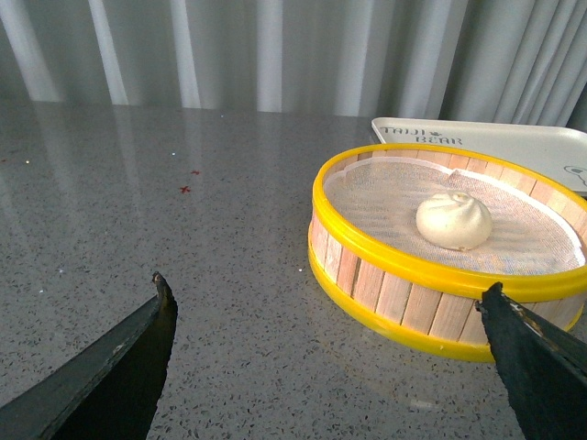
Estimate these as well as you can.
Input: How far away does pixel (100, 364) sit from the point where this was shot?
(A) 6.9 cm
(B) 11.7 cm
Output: A
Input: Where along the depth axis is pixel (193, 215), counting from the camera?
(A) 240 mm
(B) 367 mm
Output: B
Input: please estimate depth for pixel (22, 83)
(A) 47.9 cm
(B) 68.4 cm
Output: B
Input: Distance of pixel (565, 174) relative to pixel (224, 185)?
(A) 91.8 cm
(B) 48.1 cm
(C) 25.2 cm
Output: B
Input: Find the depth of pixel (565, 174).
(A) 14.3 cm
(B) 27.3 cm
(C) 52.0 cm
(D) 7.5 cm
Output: C
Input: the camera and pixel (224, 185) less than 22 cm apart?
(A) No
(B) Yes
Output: A
